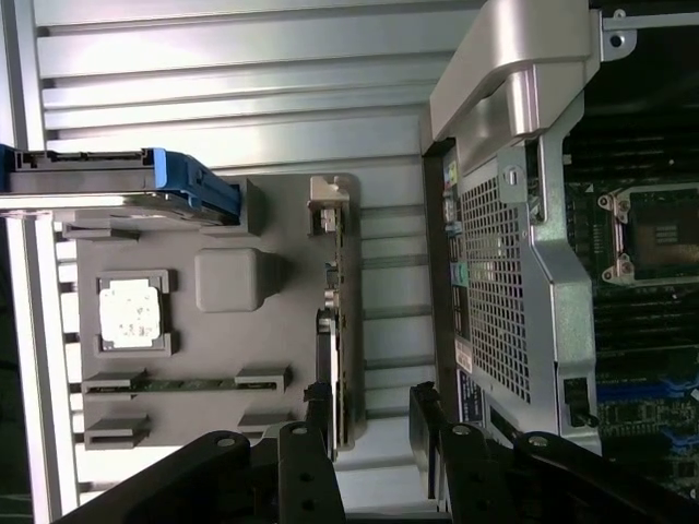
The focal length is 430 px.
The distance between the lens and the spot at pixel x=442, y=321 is 32cm.
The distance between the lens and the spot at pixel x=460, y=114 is 24cm.
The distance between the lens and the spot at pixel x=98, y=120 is 33cm.
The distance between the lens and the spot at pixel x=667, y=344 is 32cm.
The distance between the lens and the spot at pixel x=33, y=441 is 34cm.
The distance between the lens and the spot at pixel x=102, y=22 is 33cm.
